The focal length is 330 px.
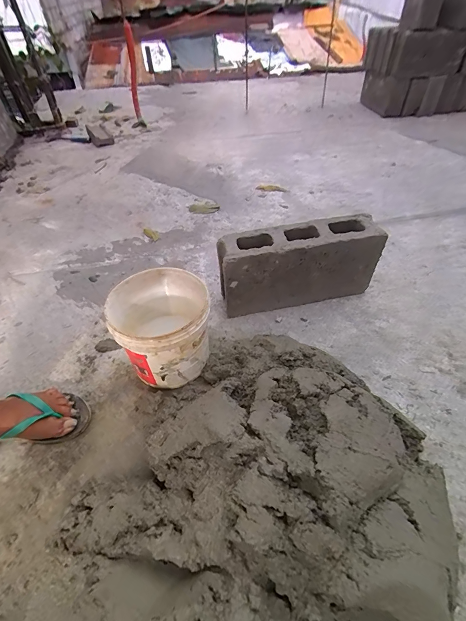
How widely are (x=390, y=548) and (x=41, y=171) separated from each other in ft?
6.296

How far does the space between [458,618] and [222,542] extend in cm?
33.7

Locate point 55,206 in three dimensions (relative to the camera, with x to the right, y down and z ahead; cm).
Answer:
(-73.1, -43.1, 135.5)

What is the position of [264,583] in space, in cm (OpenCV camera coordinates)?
(4.2, 37.1, 44.7)

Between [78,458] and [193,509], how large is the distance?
10.18 inches

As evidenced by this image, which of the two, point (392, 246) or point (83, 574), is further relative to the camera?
point (392, 246)

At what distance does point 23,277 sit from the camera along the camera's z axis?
1006 mm

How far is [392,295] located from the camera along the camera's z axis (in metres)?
0.899

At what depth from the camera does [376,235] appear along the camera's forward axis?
75.6 centimetres

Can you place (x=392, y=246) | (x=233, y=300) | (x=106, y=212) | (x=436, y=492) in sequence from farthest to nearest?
(x=106, y=212) > (x=392, y=246) > (x=233, y=300) > (x=436, y=492)

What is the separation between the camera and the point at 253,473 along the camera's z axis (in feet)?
1.530

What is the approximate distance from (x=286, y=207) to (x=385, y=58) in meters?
1.550

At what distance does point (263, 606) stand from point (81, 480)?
0.360 meters

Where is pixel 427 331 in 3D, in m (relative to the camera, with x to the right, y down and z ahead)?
(0.477, 0.050, 0.804)

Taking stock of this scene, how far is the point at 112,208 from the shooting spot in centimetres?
130.5

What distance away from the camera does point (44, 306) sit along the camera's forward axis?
92.4 centimetres

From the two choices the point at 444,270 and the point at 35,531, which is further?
the point at 444,270

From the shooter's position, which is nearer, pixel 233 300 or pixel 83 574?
pixel 83 574

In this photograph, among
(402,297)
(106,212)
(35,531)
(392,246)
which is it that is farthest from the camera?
(106,212)

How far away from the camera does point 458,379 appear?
70.8 centimetres

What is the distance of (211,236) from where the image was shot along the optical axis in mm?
1157

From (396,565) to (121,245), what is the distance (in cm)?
107.0

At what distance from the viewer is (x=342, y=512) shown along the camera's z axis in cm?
41.2
